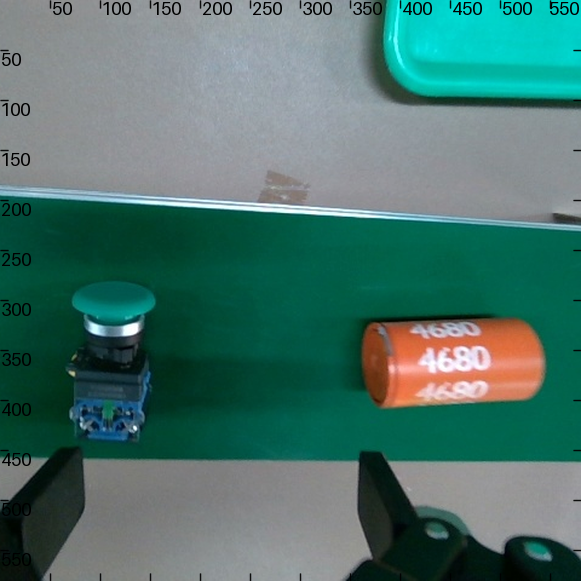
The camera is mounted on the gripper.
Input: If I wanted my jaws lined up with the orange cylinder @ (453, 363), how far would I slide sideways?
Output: 4.4 inches right or so.
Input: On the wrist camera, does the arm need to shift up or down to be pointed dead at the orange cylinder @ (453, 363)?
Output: Up.
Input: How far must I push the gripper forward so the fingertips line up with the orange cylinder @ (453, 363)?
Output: The orange cylinder @ (453, 363) is 2.9 inches ahead.
